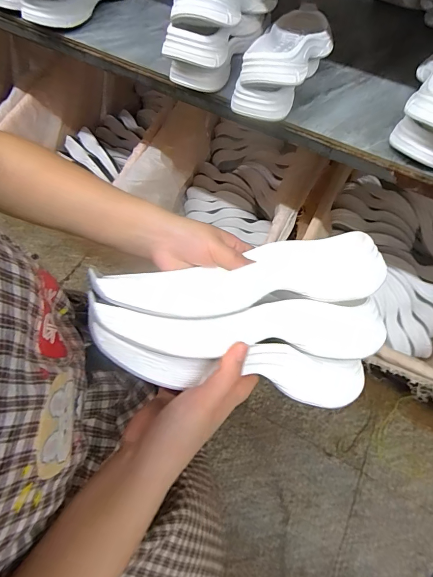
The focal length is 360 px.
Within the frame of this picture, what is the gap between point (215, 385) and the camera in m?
0.30

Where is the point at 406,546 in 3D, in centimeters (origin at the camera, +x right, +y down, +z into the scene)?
(55.3, 71.9, 113.8)

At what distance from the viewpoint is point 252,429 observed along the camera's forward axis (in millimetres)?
1259

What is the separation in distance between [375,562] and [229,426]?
53.6 cm

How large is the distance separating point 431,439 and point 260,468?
56.2cm

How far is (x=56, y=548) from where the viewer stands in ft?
0.98

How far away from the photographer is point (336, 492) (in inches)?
46.53

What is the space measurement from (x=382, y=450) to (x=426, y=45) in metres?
1.16

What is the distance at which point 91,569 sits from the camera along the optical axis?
11.09 inches

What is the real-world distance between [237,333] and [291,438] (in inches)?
41.10

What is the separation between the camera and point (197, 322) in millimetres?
295

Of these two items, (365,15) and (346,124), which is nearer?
(346,124)

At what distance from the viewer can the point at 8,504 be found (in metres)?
0.24

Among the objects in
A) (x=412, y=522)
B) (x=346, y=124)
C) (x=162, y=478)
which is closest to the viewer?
(x=162, y=478)

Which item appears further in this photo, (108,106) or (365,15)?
(108,106)

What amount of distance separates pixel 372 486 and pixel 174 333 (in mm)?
1168

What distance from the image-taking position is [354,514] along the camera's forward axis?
1.16 meters

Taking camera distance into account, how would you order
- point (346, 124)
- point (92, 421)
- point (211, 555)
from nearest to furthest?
point (92, 421) < point (346, 124) < point (211, 555)

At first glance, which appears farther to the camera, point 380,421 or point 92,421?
point 380,421

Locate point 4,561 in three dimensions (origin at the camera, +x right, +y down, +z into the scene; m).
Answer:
(-0.137, 0.174, 0.288)

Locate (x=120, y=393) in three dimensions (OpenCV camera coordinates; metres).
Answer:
(-0.098, 0.104, 0.418)

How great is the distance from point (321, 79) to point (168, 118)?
0.56m

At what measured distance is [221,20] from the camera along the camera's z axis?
43.0cm
